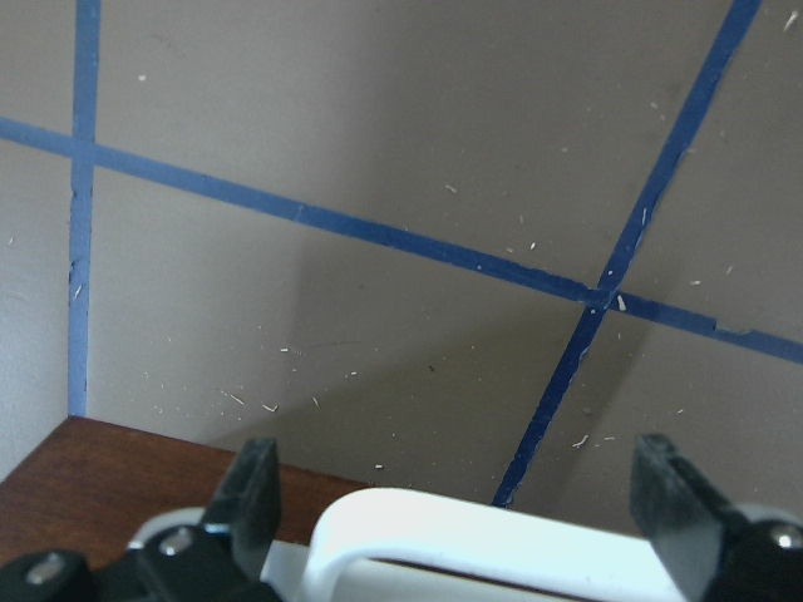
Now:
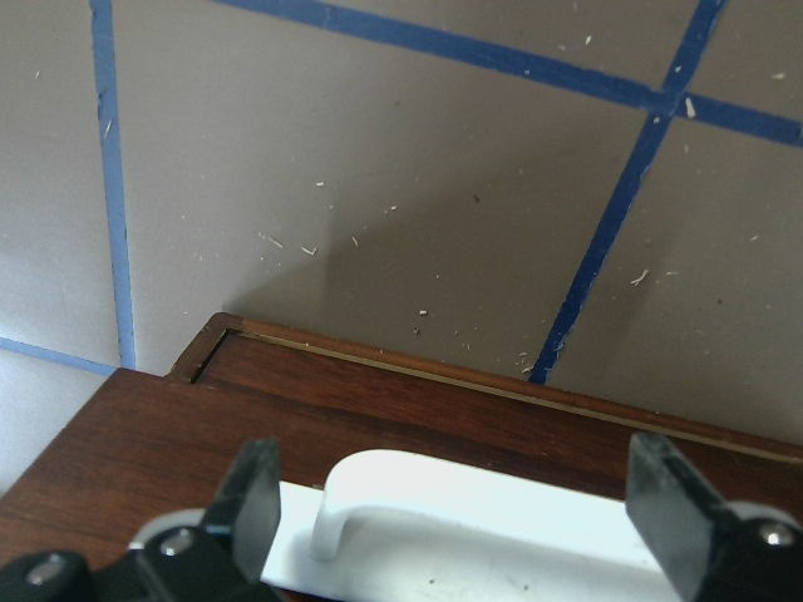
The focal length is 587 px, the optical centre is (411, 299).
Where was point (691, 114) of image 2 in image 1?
[623, 308]
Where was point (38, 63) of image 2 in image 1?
[13, 231]
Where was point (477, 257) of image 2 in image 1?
[431, 419]
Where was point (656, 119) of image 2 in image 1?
[593, 311]
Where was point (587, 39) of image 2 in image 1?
[532, 245]
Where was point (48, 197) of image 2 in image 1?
[8, 349]
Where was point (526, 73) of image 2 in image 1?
[478, 268]
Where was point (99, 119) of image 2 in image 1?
[70, 283]
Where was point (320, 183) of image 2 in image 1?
[285, 349]
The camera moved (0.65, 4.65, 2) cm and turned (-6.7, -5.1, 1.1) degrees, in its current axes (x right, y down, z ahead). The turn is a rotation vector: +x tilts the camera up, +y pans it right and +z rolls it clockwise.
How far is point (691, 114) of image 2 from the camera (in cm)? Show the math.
Match in image 1: (623, 308)
Lens distortion: small
Without the rotation = (623, 308) rotated by (6.7, 5.1, -1.1) degrees = (685, 233)
Parallax in y = 233 − 114 = 119 px
Pixels from centre = 233 − 299 = -66 px
Depth = (focal length × move down − pixels from centre × move ahead) / parallax = (587 × 4.65 − (-66) × 2) / 119 = (2729.55 − (-132)) / 119 = 2861.55 / 119 = 24.0 cm
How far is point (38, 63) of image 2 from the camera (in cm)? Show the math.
Match in image 1: (13, 231)
Lens distortion: small
Without the rotation = (13, 231) rotated by (6.7, 5.1, -1.1) degrees = (77, 173)
Parallax in y = 173 − 63 = 110 px
Pixels from centre = 173 − 299 = -126 px
Depth = (focal length × move down − pixels from centre × move ahead) / parallax = (587 × 4.65 − (-126) × 2) / 110 = (2729.55 − (-252)) / 110 = 2981.55 / 110 = 27.1 cm
